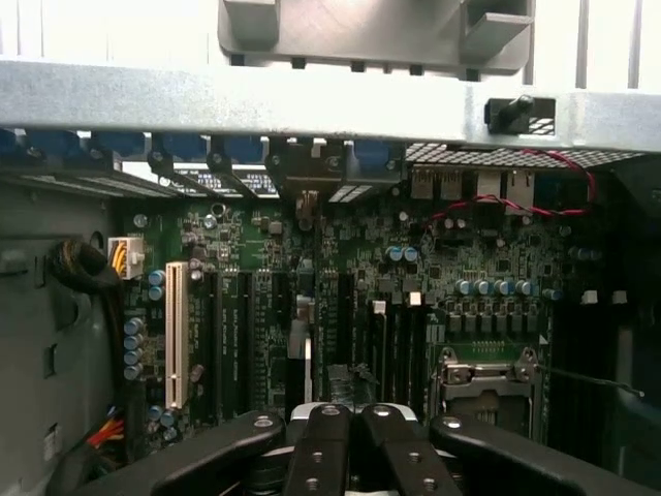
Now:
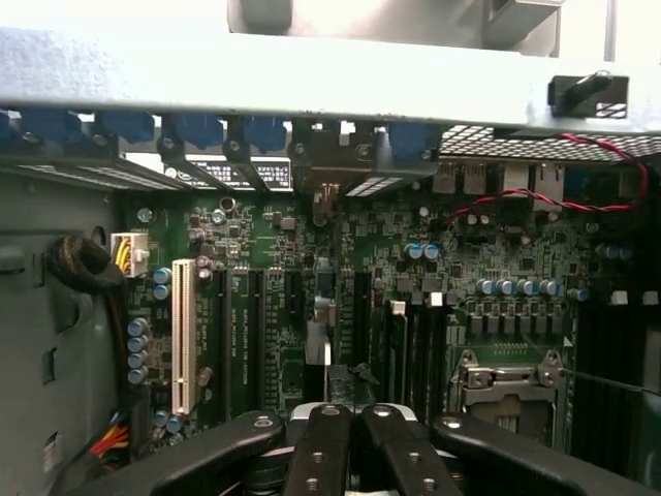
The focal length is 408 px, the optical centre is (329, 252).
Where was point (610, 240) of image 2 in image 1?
[582, 242]
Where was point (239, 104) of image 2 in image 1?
[216, 126]
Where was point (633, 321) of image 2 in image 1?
[604, 320]
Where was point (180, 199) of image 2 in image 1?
[173, 206]
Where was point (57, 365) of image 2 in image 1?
[57, 360]
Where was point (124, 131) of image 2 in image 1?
[117, 147]
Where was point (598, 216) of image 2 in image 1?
[570, 219]
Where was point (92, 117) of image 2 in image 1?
[89, 133]
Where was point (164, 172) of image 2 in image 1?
[158, 180]
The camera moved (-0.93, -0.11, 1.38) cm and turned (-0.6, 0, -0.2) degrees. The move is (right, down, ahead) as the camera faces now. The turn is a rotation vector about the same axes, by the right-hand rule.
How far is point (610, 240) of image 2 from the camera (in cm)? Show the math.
Match in image 1: (582, 242)
Lens distortion: small
Without the rotation = (582, 242) rotated by (0.6, 0, 0.2) degrees = (582, 239)
Parallax in x = 582 − 610 = -28 px
Pixels from centre = 582 − 329 = 253 px
Depth = (focal length × move right − pixels from centre × move ahead) ÷ parallax = (408 × (-0.93) − 253 × 1.38) ÷ (-28) = (-379.44 − 349.14) ÷ (-28) = -728.58 ÷ (-28) = 26.0 cm
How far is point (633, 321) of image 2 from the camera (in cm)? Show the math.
Match in image 1: (604, 320)
Lens distortion: small
Without the rotation = (604, 320) rotated by (0.6, 0, 0.2) degrees = (603, 317)
Parallax in x = 603 − 633 = -30 px
Pixels from centre = 603 − 329 = 274 px
Depth = (focal length × move right − pixels from centre × move ahead) ÷ parallax = (408 × (-0.93) − 274 × 1.38) ÷ (-30) = (-379.44 − 378.12) ÷ (-30) = -757.56 ÷ (-30) = 25.3 cm
